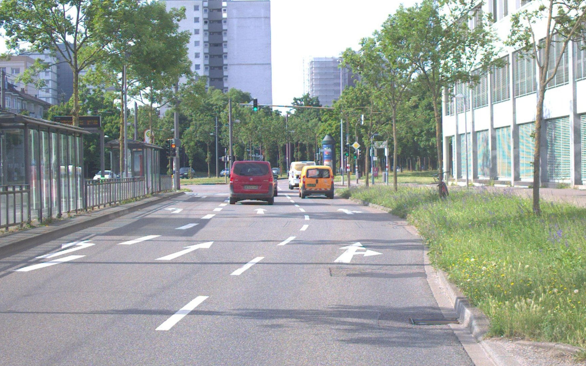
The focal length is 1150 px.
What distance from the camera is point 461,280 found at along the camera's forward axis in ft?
46.4

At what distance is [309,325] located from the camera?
11.4m

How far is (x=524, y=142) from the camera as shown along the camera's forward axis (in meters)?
56.1

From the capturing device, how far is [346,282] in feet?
52.0

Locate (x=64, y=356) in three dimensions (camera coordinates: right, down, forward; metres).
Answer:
(-1.86, 1.41, 9.40)

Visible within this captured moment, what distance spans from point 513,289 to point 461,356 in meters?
2.32

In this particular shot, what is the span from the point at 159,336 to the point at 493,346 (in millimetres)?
3053

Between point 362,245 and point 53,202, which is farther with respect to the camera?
point 53,202

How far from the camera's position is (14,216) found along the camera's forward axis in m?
23.6

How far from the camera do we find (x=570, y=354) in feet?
31.7

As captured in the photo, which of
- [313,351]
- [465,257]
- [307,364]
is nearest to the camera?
[307,364]

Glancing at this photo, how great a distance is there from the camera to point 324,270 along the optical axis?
1717 centimetres

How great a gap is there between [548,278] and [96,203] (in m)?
23.6

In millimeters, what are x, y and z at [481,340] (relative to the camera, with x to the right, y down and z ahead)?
(1758, 1456, 10710)

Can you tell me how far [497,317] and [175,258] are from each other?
354 inches

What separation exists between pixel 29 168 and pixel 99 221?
13.3 feet

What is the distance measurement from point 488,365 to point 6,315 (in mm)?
5171

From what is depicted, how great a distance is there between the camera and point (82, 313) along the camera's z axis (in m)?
12.1

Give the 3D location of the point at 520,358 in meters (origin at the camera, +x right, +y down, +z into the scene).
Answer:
(1.90, 1.46, 9.63)

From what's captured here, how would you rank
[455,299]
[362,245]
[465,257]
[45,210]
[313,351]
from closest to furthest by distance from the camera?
[313,351] → [455,299] → [465,257] → [362,245] → [45,210]

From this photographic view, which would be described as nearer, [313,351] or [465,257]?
[313,351]

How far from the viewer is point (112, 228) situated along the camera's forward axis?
90.9 ft

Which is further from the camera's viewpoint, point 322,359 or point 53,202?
point 53,202
